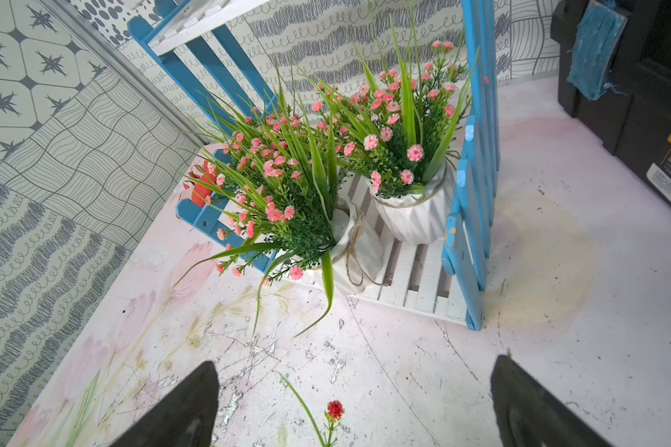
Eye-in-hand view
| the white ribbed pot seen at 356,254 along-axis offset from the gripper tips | 17.8 cm |
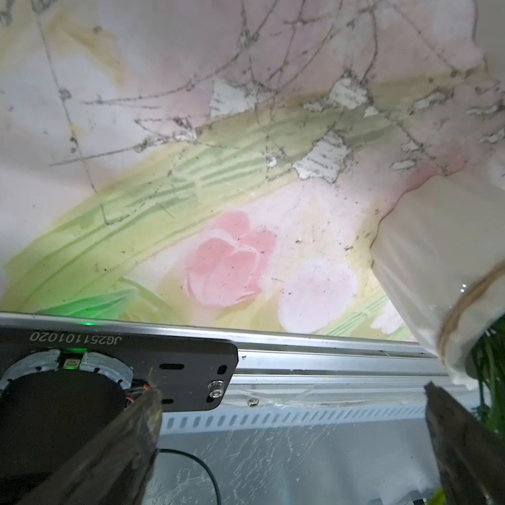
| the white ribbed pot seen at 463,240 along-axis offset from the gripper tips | 5.8 cm |
